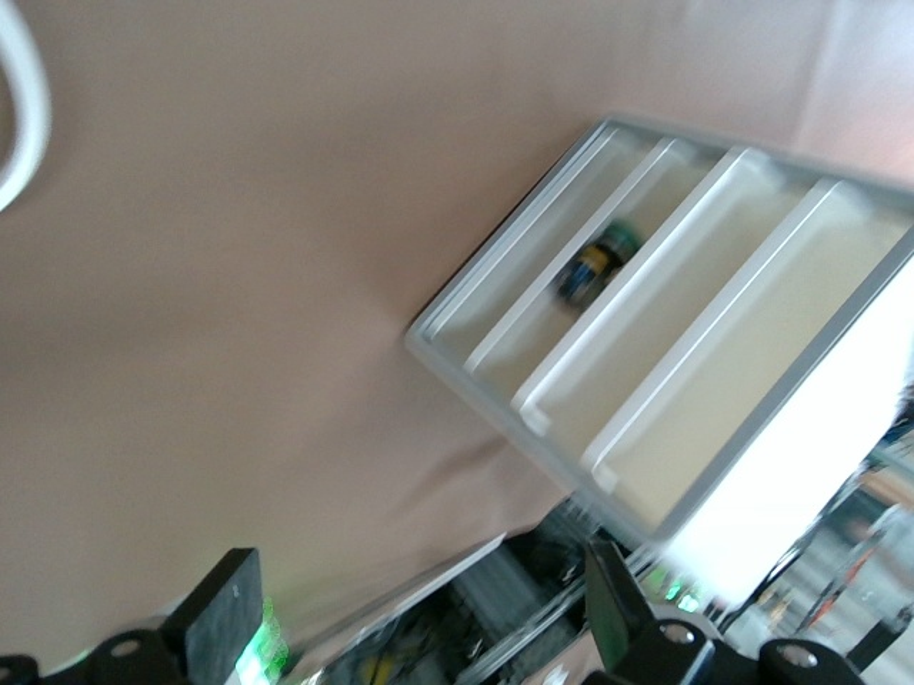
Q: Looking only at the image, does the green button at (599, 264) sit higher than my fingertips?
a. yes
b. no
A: a
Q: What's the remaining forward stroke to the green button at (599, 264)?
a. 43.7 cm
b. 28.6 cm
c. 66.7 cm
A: b
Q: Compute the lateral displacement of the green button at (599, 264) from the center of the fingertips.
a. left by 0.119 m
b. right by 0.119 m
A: b
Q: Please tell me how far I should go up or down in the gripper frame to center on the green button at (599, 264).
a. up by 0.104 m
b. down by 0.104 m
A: a
